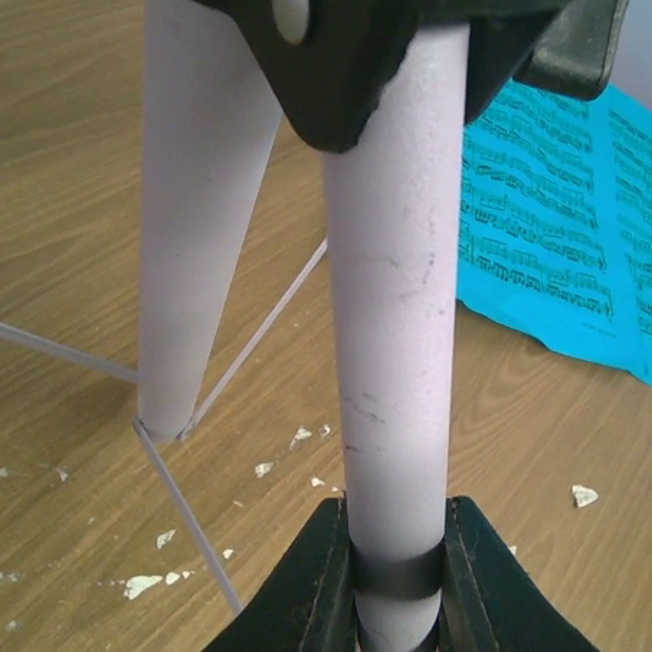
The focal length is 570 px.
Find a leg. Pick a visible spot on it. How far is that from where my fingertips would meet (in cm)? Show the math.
Where the fingertips would meet: pixel (399, 532), depth ≈ 9.5 cm
Leg: pixel (395, 186), depth ≈ 5.4 cm
Ahead = object depth - fingertip depth = 5.4 - 9.5 = -4.1 cm
Right of the fingertips ≈ -0.1 cm
Down from the fingertips ≈ -4.8 cm
Total distance = sqrt(ahead^2 + right^2 + down^2) = sqrt((-4.1)^2 + (-0.1)^2 + (-4.8)^2) = 6.3 cm
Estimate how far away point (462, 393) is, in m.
0.318
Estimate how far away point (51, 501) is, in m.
0.223
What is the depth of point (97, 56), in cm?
31.6
